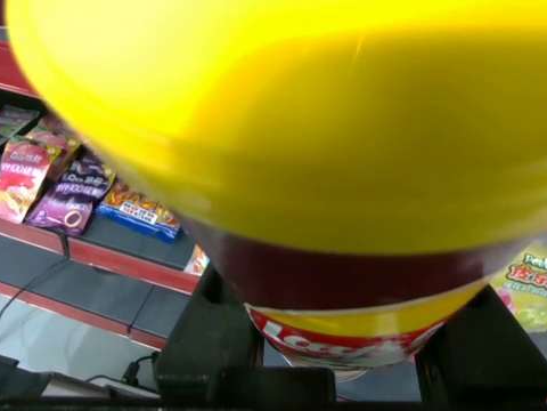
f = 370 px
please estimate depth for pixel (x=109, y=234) It's about 69.4 cm away.
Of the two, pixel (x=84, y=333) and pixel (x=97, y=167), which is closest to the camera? Should be pixel (x=97, y=167).
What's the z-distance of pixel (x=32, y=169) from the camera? Looks like 75.4 cm.
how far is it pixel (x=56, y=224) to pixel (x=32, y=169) Just about 13.5 cm.
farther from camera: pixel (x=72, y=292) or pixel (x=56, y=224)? Pixel (x=72, y=292) is deeper.
